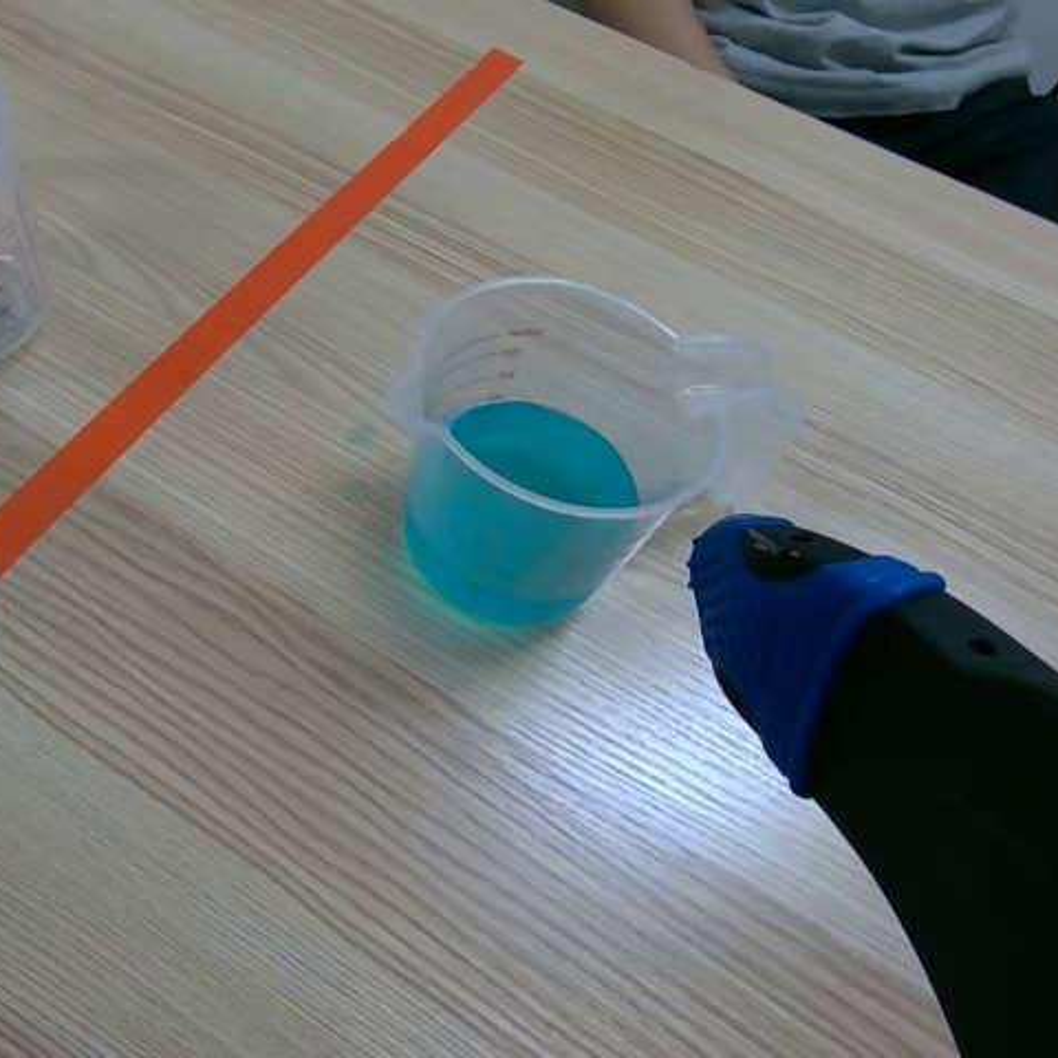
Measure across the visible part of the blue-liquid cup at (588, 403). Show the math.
Real size: about 11.0 cm
Edges: (406, 524), (689, 337)
Size in the image = sqrt((689 - 406)^2 + (524 - 337)^2) = 339 px
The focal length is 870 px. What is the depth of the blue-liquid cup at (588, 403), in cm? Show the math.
Distance = focal length * real size / size in the image = 870 * 11.0 / 339 = 28.2 cm
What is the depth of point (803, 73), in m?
0.69
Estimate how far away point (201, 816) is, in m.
0.27
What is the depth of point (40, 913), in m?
0.25
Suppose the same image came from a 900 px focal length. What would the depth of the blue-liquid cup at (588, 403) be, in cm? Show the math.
Distance = focal length * real size / size in the image = 900 * 11.0 / 339 = 29.2 cm
